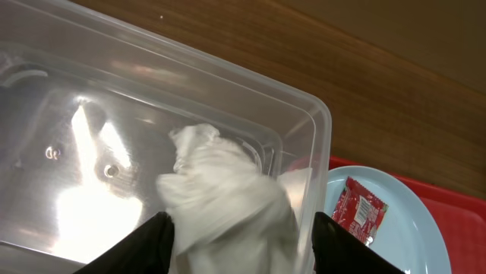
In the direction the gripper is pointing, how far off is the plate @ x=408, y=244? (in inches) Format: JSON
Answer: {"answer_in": 4.7}
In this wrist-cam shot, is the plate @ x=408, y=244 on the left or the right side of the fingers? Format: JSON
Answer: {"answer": "right"}
